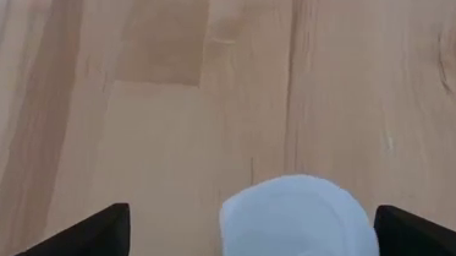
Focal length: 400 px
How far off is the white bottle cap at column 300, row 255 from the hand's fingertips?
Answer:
1.6cm
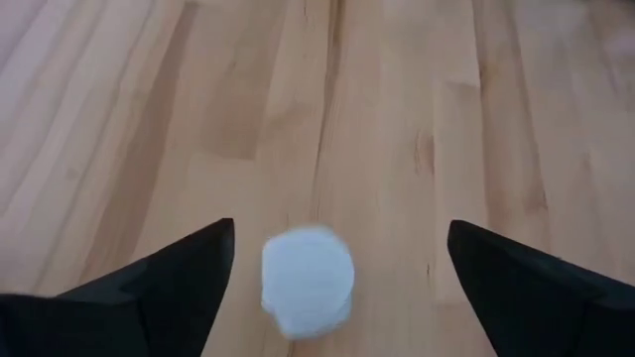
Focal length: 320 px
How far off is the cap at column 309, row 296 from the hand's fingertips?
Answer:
3.8cm
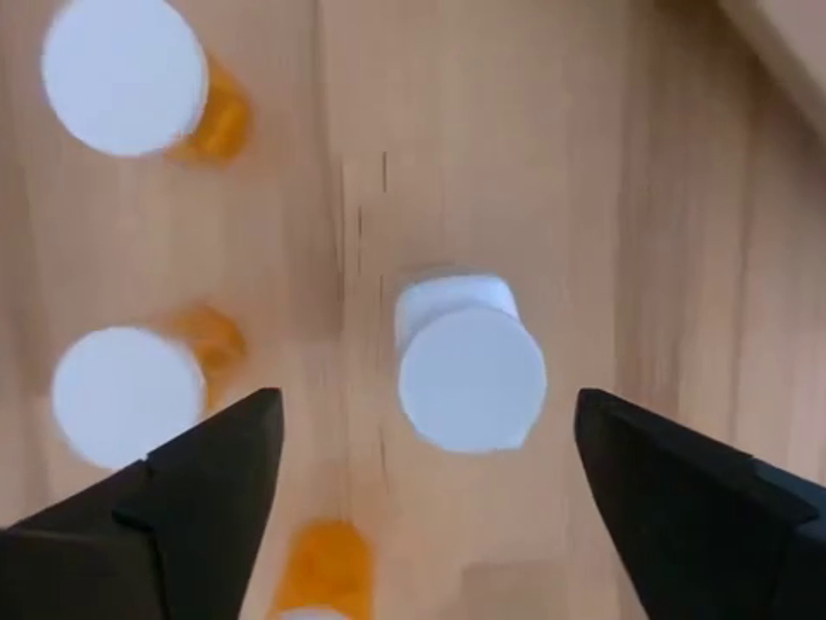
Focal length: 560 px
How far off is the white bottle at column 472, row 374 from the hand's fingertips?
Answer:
3.6cm
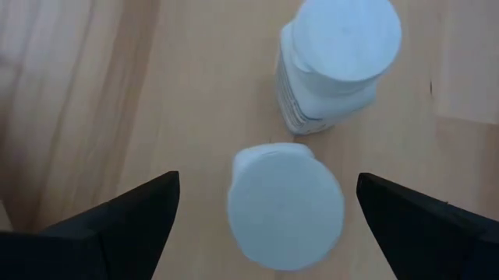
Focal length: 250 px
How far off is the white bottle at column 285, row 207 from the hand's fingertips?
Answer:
2.7cm
